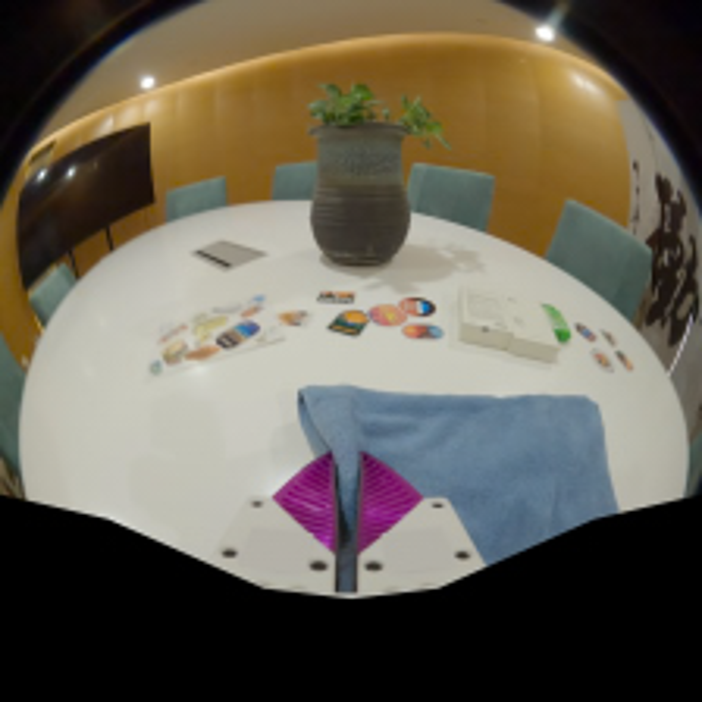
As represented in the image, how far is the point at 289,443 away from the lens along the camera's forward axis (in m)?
0.237

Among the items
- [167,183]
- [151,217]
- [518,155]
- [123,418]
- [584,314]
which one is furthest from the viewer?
[151,217]

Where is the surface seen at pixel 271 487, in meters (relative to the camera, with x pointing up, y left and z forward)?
(-0.115, 0.067, 0.202)

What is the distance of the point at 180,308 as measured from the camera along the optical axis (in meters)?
0.440

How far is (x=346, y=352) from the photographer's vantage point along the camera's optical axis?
33.3 cm

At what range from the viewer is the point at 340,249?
487mm

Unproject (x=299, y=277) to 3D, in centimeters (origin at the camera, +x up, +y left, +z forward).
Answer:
(13.9, 10.0, 50.8)

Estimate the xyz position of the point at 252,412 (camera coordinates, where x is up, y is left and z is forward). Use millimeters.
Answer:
(-64, 101, 264)

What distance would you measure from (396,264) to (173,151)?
3795 millimetres

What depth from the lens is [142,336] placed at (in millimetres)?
376

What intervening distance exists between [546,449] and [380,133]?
499mm

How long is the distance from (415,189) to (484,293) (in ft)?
4.037

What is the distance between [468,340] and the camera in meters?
0.340

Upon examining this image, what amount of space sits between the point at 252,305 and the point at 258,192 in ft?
10.643

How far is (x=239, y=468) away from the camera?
0.702ft

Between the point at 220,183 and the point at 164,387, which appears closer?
the point at 164,387

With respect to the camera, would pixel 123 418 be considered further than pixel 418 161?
No

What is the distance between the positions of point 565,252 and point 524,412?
3.354 ft

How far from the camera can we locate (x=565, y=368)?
297 mm

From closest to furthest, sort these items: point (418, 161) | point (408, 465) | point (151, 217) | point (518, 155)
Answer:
point (408, 465) → point (518, 155) → point (418, 161) → point (151, 217)

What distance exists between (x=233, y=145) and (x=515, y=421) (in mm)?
3748

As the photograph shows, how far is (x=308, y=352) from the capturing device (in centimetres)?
33.4

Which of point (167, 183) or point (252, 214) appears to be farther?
point (167, 183)
